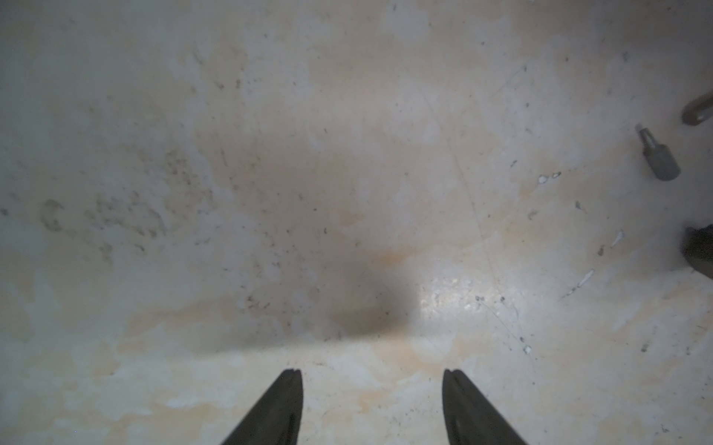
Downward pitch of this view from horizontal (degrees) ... 78
